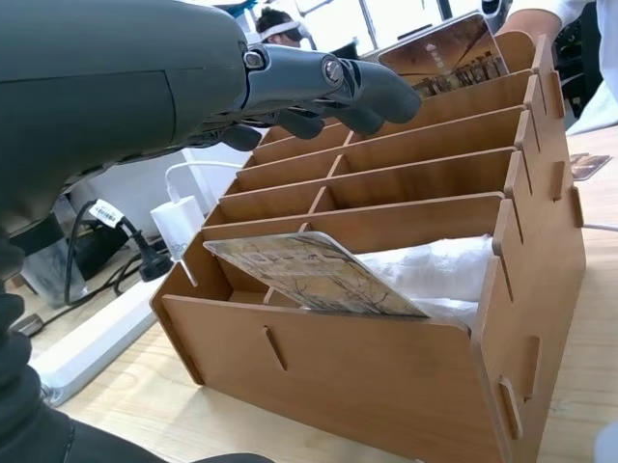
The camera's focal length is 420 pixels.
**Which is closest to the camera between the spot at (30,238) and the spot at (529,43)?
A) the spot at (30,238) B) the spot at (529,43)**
B

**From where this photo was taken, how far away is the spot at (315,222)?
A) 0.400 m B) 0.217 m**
B

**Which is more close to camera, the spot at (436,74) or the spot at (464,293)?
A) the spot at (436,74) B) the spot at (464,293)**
B

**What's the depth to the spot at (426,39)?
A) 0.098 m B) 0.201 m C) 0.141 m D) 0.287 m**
B

